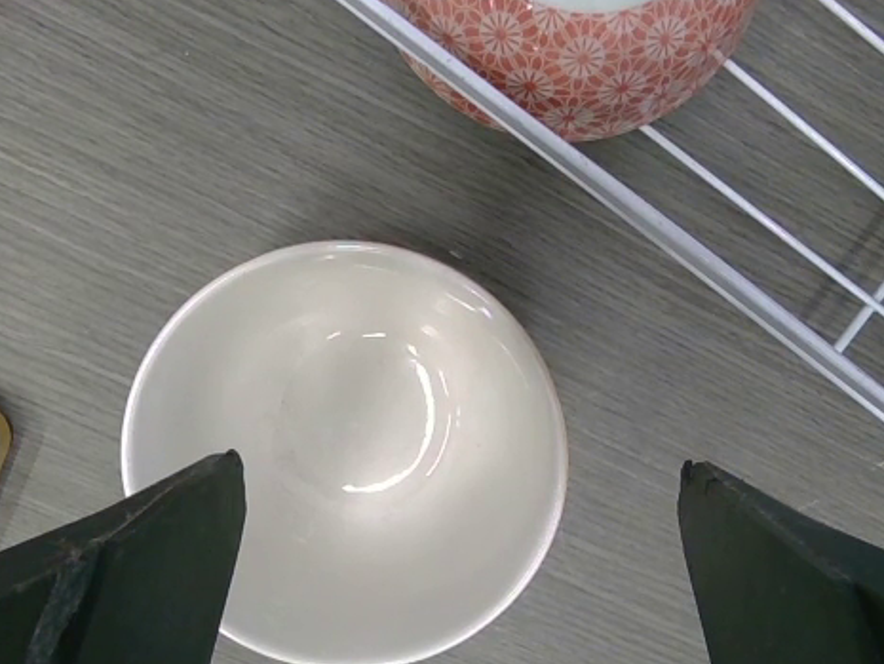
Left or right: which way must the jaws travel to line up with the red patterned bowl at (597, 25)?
Right.
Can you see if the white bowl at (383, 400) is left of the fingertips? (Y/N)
Y.
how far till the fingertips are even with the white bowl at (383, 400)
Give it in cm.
7.4 centimetres.
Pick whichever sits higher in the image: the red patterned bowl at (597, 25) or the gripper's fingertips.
The red patterned bowl at (597, 25).
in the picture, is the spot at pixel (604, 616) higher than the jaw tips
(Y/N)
N.
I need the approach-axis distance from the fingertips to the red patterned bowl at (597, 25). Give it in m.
0.097 metres.
